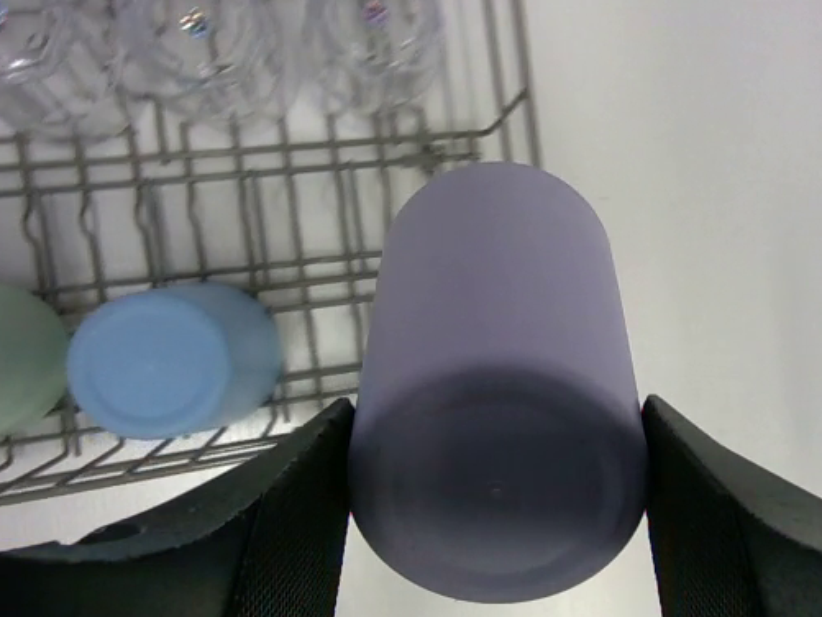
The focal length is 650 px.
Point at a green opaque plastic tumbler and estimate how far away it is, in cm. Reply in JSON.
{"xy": [18, 337], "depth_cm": 31.2}
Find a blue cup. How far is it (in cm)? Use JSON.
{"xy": [171, 361], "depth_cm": 25.8}
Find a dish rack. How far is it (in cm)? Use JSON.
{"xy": [281, 212], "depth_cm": 39.7}
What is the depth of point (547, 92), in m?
0.44
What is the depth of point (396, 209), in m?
0.41
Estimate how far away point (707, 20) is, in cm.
46.1
